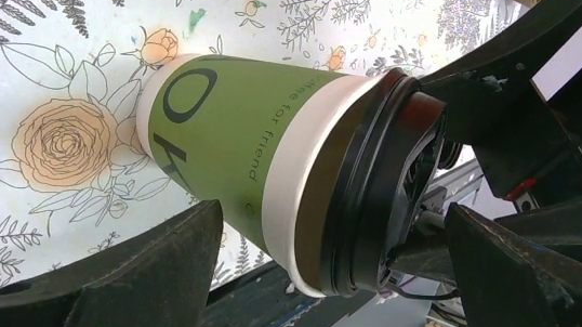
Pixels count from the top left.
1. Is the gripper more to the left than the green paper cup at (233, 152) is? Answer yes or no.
No.
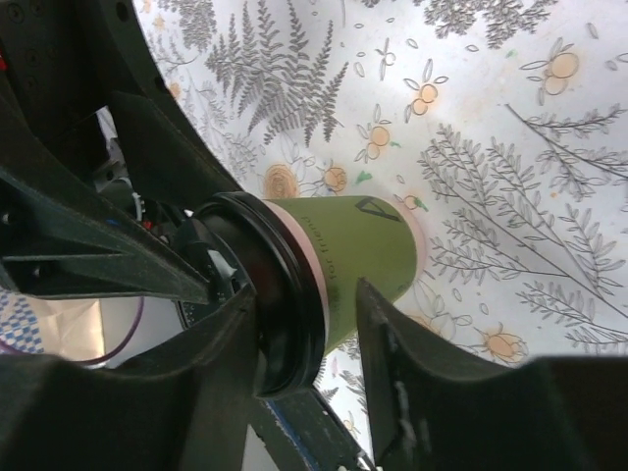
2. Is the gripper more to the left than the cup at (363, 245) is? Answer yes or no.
Yes.
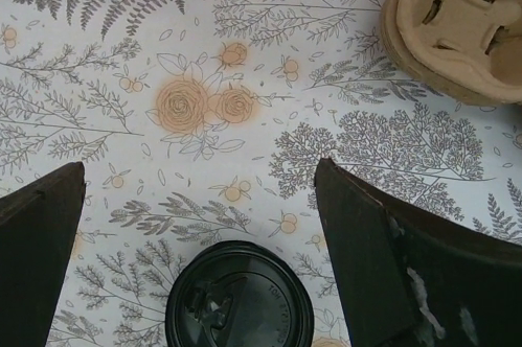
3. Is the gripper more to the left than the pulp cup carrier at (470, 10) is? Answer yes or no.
Yes.
